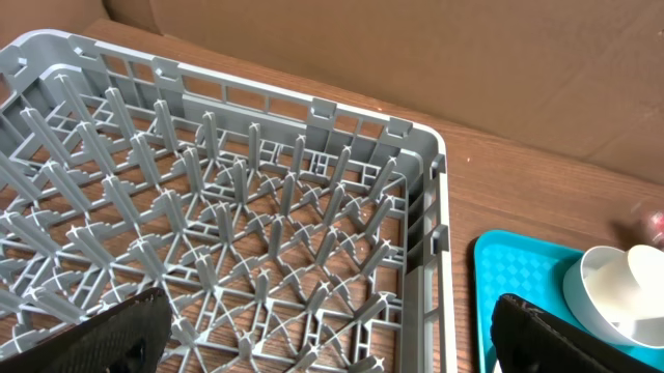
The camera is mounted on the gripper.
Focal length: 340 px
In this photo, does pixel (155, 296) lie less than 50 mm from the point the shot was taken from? no
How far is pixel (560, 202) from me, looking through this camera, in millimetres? 534 mm
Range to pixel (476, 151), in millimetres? 560 mm
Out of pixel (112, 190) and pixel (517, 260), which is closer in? pixel (112, 190)
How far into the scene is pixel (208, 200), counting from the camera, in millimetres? 402 mm
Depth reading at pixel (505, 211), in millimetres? 500 mm
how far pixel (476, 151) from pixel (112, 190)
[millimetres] 514 mm
